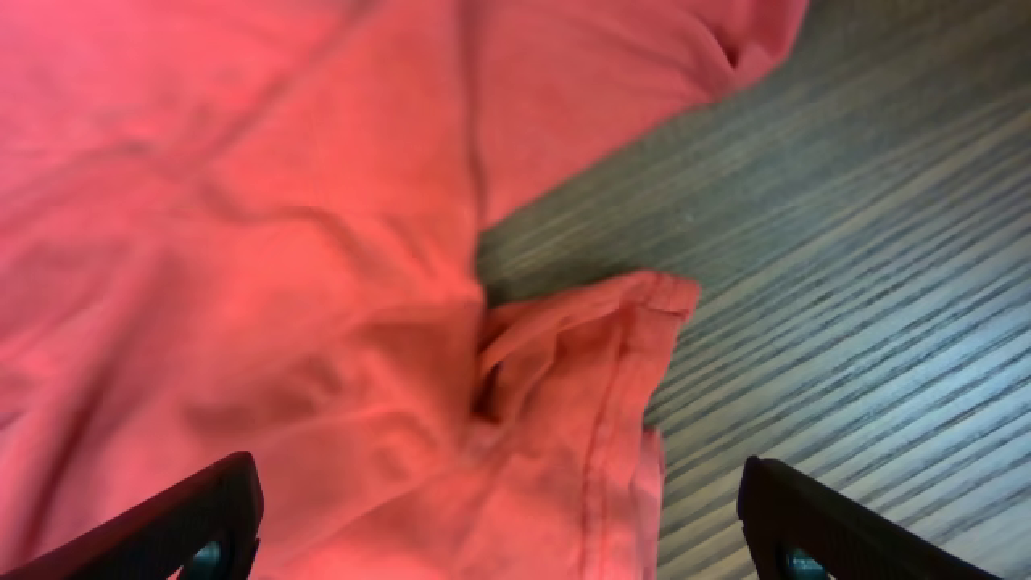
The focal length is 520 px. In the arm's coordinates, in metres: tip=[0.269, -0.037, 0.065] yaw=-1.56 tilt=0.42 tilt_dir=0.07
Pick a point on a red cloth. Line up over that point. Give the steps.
Red cloth: pixel (269, 152)
Going straight down, the gripper lands at: (517, 392)
Offset right in the image ≈ -0.083 m
Offset up in the image ≈ 0.078 m
Image right, in the arm's axes = (cos(yaw), sin(yaw)) = (cos(-1.56), sin(-1.56)) = (0.011, -1.000)
Image up, in the arm's axes = (-sin(yaw), cos(yaw)) = (1.000, 0.011)
Move = offset right * image right + offset up * image up = -0.083 * (0.011, -1.000) + 0.078 * (1.000, 0.011) = (0.077, 0.084) m
Goal = tip + move = (0.269, -0.037) + (0.077, 0.084) = (0.346, 0.047) m
Length of the move = sqrt(0.077^2 + 0.084^2) = 0.114 m
Lined up to begin with (within 0.02 m)? 0.114 >= 0.02, so no
